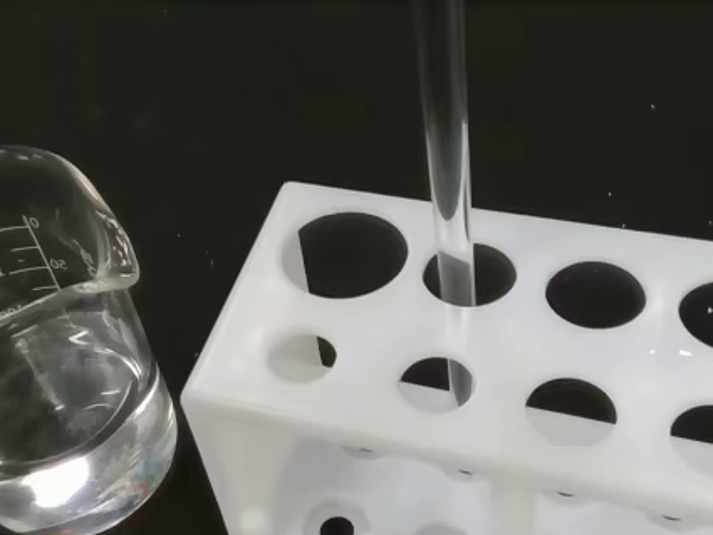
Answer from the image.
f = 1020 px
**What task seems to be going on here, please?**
Placing or removing a glass rod or tube

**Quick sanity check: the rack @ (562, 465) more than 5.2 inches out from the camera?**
yep

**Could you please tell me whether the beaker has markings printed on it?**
Yes, there are white markings on its side.

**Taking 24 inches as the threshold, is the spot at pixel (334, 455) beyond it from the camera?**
nope

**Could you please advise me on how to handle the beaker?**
Gently, keeping it upright

